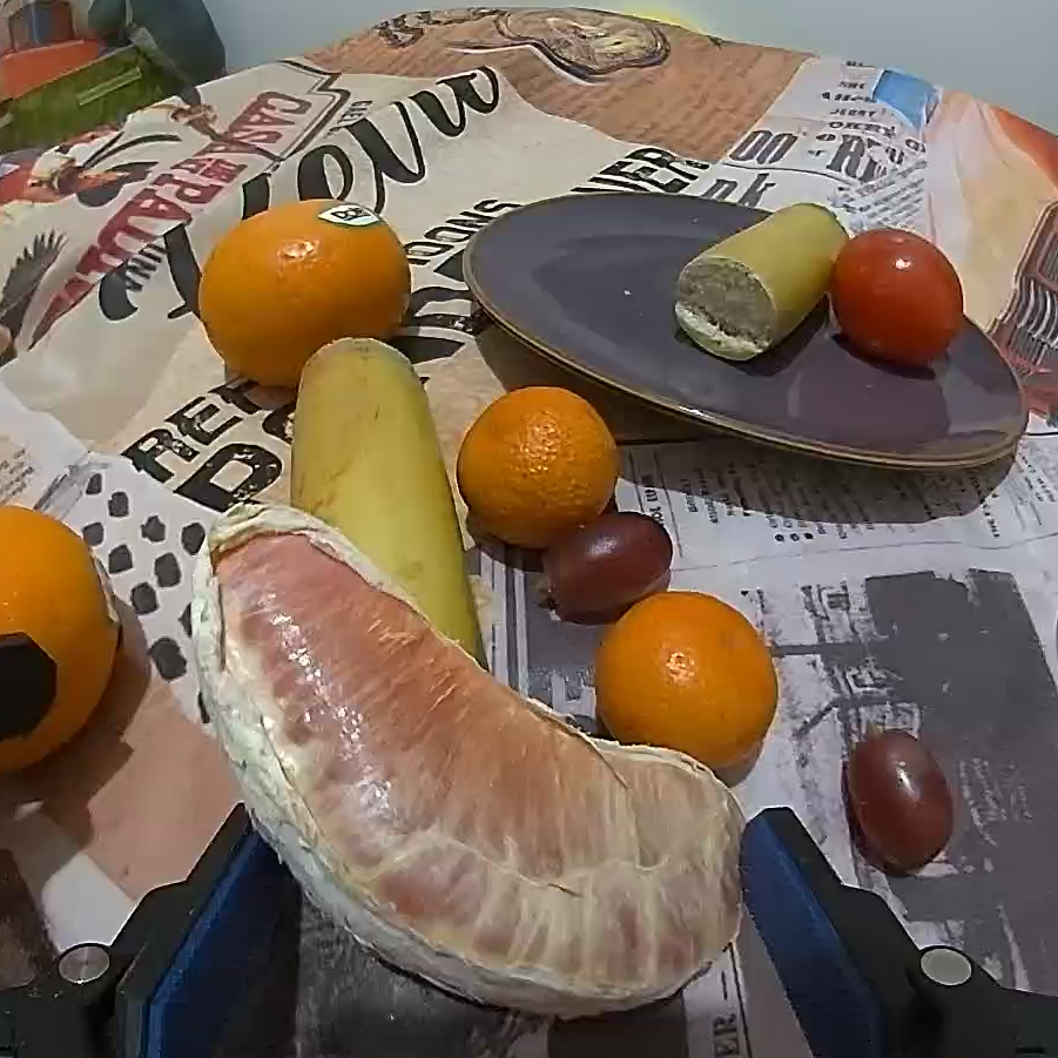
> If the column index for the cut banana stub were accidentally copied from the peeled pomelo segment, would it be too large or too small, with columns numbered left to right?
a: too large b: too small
b
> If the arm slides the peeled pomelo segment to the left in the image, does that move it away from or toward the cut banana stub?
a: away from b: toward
a
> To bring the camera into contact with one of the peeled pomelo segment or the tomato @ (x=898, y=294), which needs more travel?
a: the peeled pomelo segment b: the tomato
b
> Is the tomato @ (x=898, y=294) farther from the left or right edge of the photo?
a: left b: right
a
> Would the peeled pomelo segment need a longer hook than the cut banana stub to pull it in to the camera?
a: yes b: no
b
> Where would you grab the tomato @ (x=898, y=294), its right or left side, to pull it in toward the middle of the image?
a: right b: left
b
